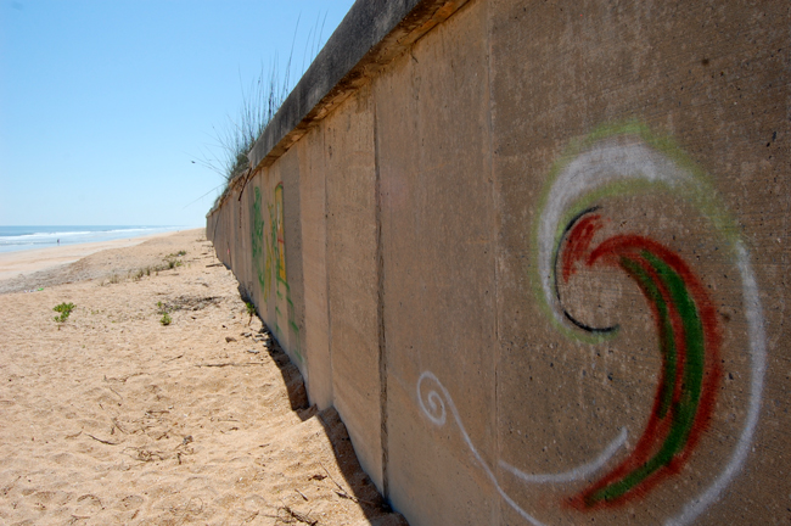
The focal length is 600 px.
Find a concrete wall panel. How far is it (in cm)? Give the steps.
Pixel: (354, 275)
Endpoints: (347, 100), (380, 487)
Size in pixels = √((380 − 347)² + (487 − 100)²) = 388 px
True size ≈ 210.0 cm
Distance from the camera = focal length × true size / size in pixels = 600 × 210.0 / 388 = 324.7 cm
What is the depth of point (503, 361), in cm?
199.4
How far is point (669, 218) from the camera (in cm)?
154.0
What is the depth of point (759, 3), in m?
1.388
